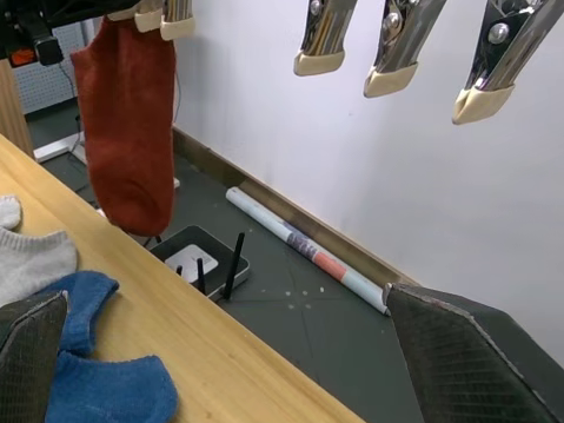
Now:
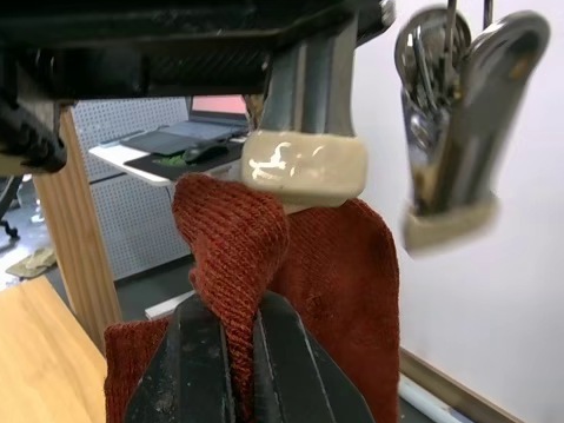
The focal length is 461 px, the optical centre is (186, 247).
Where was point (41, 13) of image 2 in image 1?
out of view
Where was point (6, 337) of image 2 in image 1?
out of view
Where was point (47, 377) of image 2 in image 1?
out of view
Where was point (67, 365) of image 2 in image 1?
out of view
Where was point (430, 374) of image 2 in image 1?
[273, 196]
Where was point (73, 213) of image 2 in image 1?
out of view
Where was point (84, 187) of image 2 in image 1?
out of view
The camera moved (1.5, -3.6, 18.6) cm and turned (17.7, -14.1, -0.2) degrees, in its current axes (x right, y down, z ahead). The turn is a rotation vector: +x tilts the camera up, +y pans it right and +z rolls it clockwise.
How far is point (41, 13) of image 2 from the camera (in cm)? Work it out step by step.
In image 1: out of view, so can't triangulate
Estimated depth ~ 7.1 cm
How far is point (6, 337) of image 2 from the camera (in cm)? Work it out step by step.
In image 1: out of view, so can't triangulate
Estimated depth ~ 45.8 cm
